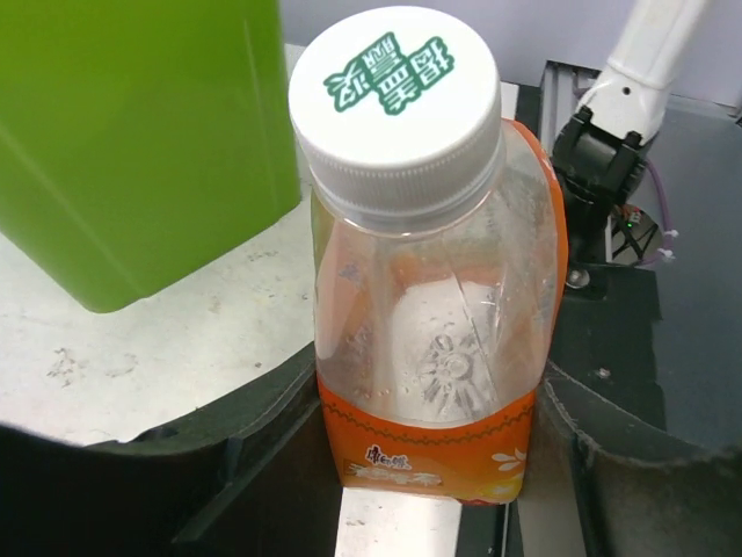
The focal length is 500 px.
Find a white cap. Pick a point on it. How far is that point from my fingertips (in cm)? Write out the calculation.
Where the fingertips would meet: pixel (428, 342), depth ≈ 14.9 cm
White cap: pixel (395, 80), depth ≈ 6.7 cm
Forward = object depth - fingertip depth = 6.7 - 14.9 = -8.2 cm
Right of the fingertips ≈ -0.2 cm
Down from the fingertips ≈ -4.4 cm
Distance = sqrt(forward^2 + right^2 + down^2) = sqrt((-8.2)^2 + (-0.2)^2 + (-4.4)^2) = 9.3 cm
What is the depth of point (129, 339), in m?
0.441
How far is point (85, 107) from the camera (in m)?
0.314
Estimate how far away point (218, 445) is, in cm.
6.6
